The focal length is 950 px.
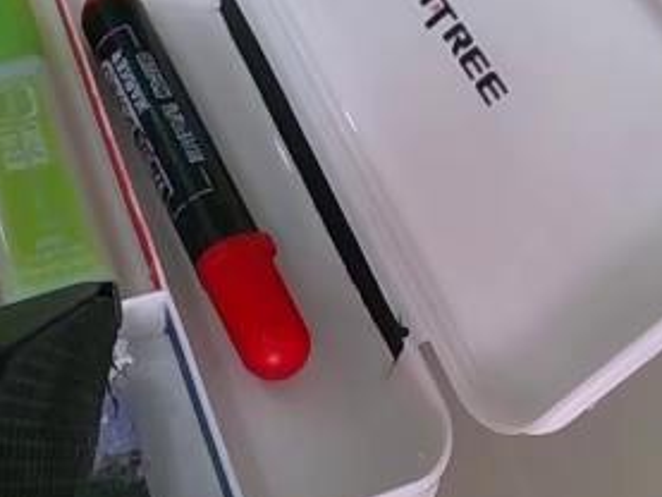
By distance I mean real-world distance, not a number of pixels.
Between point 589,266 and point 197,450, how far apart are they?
9.6 cm

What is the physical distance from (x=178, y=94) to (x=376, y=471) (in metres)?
0.11

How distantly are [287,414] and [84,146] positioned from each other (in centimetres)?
9.8

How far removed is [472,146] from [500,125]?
1.0 cm

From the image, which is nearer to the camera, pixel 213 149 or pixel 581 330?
pixel 581 330

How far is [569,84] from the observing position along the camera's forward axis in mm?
202

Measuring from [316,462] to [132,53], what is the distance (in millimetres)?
125

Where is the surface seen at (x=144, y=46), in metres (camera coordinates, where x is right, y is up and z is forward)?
(-0.052, 0.057, 0.265)

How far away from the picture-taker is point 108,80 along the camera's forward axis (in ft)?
0.88

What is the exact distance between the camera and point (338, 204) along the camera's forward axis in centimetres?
25.3

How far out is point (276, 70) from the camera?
0.28m

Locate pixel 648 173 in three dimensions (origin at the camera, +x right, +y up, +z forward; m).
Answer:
(0.062, 0.015, 0.183)

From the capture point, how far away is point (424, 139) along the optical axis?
0.783 feet

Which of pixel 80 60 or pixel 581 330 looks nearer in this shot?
pixel 581 330

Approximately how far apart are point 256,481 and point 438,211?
78 mm

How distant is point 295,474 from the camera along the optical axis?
21.3 cm

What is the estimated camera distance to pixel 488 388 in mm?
208

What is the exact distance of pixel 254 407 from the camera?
0.22 metres

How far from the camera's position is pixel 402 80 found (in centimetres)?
24.5

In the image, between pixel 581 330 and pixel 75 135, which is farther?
pixel 75 135

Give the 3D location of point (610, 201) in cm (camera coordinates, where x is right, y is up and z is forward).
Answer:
(5.7, 1.0, 19.0)
